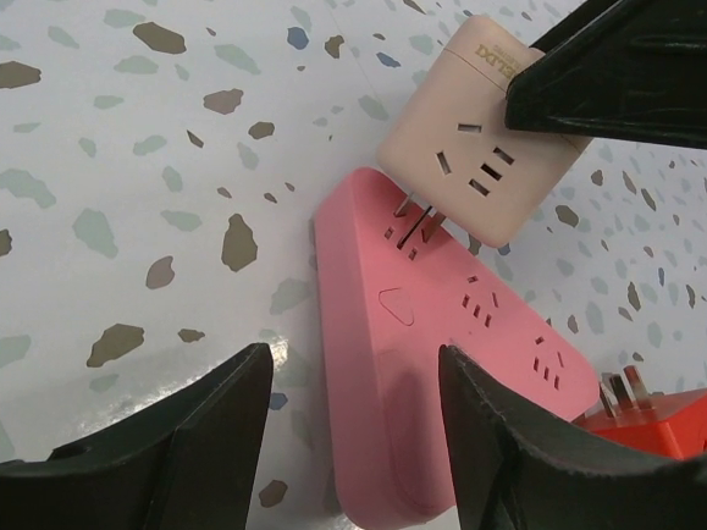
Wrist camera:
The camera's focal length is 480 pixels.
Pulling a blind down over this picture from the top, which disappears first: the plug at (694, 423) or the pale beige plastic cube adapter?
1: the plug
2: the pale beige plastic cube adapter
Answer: 2
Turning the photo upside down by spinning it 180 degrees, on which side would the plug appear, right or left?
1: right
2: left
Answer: 2
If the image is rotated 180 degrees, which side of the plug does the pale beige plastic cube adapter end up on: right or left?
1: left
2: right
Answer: 2
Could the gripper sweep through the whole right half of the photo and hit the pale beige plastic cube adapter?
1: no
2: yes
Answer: 2
